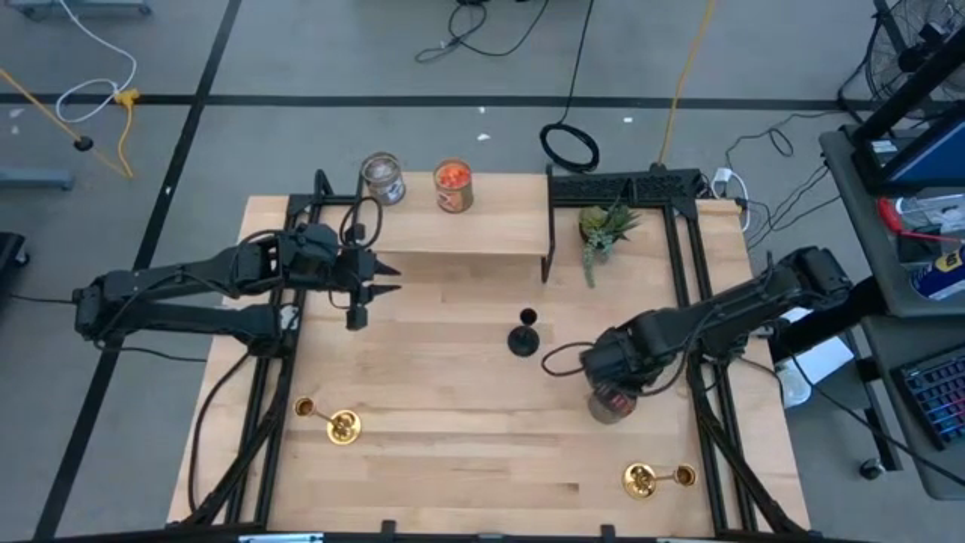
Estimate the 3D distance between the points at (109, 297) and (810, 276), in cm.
100.0
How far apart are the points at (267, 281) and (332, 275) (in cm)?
10.3
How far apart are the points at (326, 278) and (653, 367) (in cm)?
52.7
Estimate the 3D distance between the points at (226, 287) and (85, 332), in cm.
22.4
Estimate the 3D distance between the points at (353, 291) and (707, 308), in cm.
55.9
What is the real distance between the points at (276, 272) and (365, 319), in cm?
15.9
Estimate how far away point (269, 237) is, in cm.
74.2
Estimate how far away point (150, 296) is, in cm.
70.6
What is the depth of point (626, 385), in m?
0.85
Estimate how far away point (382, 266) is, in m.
0.86
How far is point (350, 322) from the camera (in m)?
0.80
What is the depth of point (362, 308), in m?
0.80
